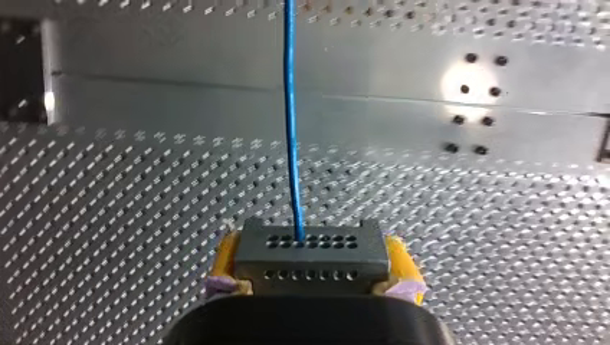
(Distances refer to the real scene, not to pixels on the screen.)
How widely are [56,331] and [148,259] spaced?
151 millimetres

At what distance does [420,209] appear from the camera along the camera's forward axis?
1.563 feet

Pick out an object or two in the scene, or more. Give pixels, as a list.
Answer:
- connector (310, 245)

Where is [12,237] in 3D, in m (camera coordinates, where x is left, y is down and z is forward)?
(0.325, 0.059, 0.479)

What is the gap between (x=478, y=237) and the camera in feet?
1.601

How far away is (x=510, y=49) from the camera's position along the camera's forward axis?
426 millimetres

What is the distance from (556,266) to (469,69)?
25.3 cm

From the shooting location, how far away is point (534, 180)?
468mm

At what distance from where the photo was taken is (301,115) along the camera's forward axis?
44.3 centimetres

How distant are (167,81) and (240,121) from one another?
3.20 inches

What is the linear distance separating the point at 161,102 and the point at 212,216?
131 millimetres

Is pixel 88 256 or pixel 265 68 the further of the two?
pixel 88 256

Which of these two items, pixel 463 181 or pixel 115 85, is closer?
pixel 115 85

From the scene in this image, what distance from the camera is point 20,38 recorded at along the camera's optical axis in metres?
0.414

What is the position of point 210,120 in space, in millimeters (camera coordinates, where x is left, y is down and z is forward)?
(98, -66, 444)

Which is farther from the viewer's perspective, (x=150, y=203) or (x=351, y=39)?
(x=150, y=203)

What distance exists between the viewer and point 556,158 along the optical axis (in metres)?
0.461

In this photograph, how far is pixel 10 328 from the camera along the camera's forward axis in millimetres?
514
